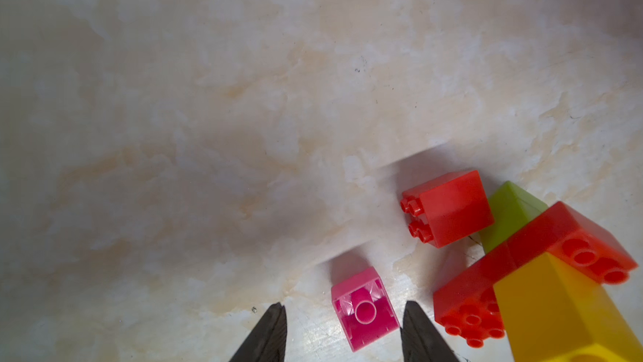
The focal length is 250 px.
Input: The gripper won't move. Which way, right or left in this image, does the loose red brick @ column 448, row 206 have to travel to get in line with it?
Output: left
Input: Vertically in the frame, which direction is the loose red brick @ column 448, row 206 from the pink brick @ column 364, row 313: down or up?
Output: up
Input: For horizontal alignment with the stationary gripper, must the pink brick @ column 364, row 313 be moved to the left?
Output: yes
